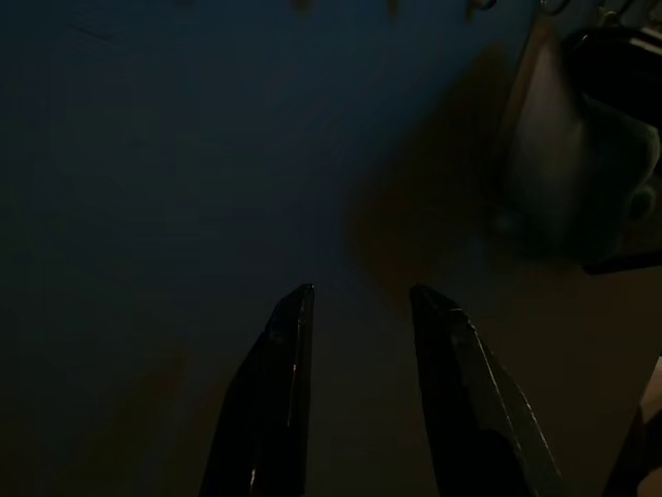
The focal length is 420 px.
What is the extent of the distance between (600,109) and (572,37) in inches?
1.45

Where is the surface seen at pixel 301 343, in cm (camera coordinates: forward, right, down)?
(8.4, -0.6, 1.9)

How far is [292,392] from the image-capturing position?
0.242 feet

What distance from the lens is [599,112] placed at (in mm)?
193

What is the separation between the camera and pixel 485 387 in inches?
2.80

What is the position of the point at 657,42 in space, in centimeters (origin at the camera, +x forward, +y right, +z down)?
(16.8, 13.4, -8.5)

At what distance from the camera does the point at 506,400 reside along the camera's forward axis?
0.228 feet

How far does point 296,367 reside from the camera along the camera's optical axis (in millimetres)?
79

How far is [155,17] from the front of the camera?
0.14m

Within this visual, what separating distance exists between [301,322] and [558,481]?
0.173 feet

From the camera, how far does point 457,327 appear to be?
3.31 inches

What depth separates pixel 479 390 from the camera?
71mm

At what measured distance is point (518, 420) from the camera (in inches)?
2.62

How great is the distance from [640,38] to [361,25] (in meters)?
0.12

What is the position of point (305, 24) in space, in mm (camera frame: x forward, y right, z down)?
(165, -10, -90)
